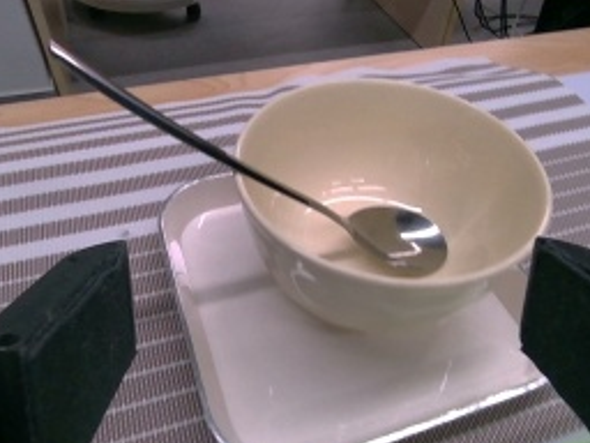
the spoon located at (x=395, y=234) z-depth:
24.4 cm
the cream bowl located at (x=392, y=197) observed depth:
25.8 cm
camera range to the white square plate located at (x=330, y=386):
20.1 cm
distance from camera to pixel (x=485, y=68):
42.8 cm
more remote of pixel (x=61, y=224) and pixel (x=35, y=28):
pixel (x=35, y=28)
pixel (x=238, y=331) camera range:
21.6 cm
